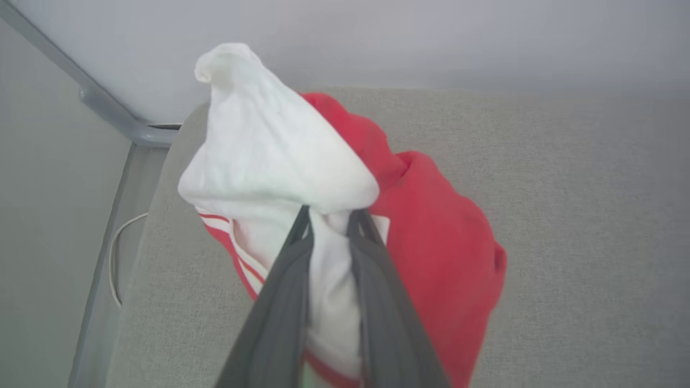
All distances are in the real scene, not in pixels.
(1) Distance, the spot at [545, 134] to the spot at [212, 297]?
Solution: about 41.8 cm
(2) Need depth of the spot at [212, 297] from the camera.
Solution: about 25.3 cm
(3) Distance from camera: which is greater, the spot at [82, 87] or the spot at [560, 120]?
Solution: the spot at [82, 87]
(4) Depth-wise, the spot at [612, 227] or the spot at [554, 337]: which comes first?
Solution: the spot at [554, 337]
(5) How much depth separates the spot at [514, 314] from the spot at [545, 134]?
Solution: about 8.7 cm
(6) Find the distance between the spot at [514, 314] and the spot at [554, 337].
Solution: about 3.9 cm
